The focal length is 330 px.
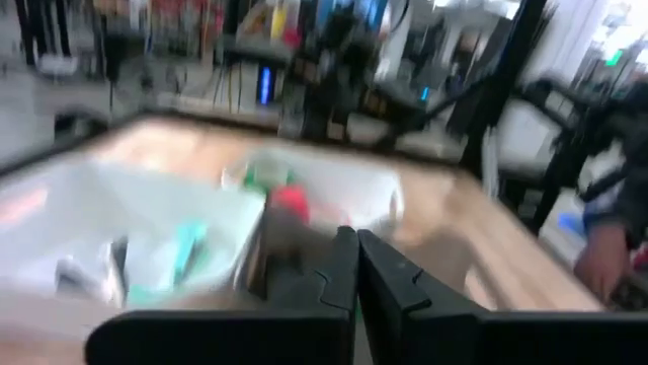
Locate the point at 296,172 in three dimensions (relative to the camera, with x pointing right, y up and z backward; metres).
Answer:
(-0.043, 0.019, -0.464)

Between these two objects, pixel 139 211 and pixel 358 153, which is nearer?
pixel 139 211

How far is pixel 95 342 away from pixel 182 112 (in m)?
0.729

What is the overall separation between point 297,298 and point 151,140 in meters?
0.615

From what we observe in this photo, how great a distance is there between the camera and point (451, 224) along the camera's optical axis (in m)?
0.528

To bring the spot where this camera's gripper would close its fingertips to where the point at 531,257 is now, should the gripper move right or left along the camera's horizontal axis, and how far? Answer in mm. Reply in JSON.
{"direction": "right", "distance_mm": 296}

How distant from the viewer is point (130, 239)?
334 millimetres

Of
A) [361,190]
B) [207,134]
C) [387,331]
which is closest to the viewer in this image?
[387,331]

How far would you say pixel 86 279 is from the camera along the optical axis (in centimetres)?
29.2

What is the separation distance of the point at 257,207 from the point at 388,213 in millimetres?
194

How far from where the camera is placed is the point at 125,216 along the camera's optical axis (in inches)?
12.93

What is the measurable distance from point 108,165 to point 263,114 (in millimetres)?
448

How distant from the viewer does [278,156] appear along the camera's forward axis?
0.454 meters

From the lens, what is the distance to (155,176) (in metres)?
0.310

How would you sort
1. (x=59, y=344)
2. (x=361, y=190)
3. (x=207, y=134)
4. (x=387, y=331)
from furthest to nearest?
(x=207, y=134)
(x=361, y=190)
(x=59, y=344)
(x=387, y=331)

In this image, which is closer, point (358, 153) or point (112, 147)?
point (112, 147)

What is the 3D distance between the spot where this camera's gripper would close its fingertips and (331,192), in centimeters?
36.0

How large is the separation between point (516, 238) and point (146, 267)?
533mm

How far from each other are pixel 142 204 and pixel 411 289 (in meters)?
0.324

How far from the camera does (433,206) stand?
0.579 meters

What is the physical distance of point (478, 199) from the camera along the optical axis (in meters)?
0.658

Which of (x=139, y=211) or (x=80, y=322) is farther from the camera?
(x=139, y=211)

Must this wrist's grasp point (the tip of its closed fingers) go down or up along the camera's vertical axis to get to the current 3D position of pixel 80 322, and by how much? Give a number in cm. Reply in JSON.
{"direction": "down", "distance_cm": 7.5}

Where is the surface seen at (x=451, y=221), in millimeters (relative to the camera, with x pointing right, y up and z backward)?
(205, -58, -540)

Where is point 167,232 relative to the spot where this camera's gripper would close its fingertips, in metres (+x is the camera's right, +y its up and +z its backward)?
(-0.173, -0.028, -0.224)

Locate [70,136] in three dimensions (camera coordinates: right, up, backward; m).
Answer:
(-0.394, 0.077, -0.498)

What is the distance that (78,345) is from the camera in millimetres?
227
